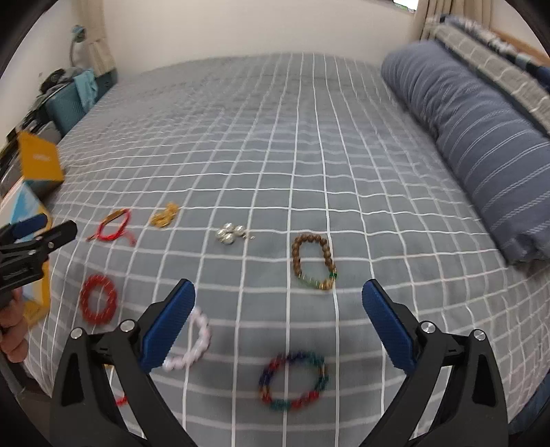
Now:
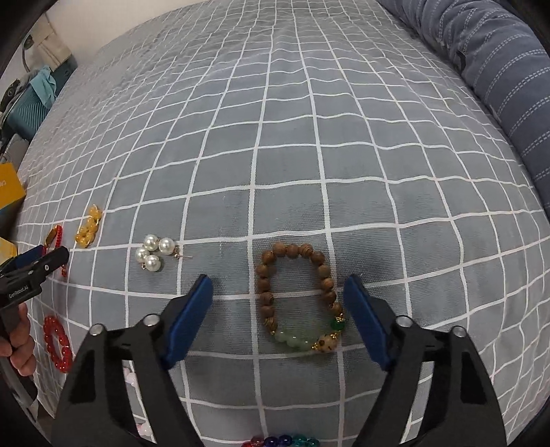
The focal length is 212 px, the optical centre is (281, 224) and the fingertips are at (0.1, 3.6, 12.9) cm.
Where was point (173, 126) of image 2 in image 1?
[234, 166]
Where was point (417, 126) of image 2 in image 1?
[386, 184]
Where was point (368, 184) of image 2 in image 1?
[351, 213]
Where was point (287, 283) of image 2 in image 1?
[307, 253]
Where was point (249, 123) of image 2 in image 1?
[286, 174]
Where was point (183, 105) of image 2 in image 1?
[239, 152]
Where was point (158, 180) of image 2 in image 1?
[228, 196]
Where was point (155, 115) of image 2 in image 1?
[217, 154]
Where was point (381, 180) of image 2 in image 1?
[358, 211]
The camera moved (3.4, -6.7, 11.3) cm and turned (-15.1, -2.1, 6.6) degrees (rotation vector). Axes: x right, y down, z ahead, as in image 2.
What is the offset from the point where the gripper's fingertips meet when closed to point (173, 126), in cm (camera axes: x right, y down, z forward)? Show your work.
In image 1: (234, 166)
Lens distortion: too large to triangulate
Estimated depth ≈ 18.7 cm
Right of the camera ≈ -11.5 cm
Down from the camera ≈ -10.4 cm
From the fingertips = (right, down, depth) - fingertips = (-11.5, -10.4, 18.7) - (0.1, 3.6, 12.9) = (-11.6, -14.0, 5.8) cm
Between the fingers? no
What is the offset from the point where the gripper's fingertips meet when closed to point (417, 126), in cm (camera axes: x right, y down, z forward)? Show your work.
In image 1: (386, 184)
Lens distortion: too large to triangulate
Estimated depth ≈ 16.1 cm
Right of the camera ≈ 13.5 cm
Down from the camera ≈ -9.7 cm
From the fingertips = (right, down, depth) - fingertips = (13.5, -9.7, 16.1) - (0.1, 3.6, 12.9) = (13.4, -13.3, 3.2) cm
Between the fingers? no
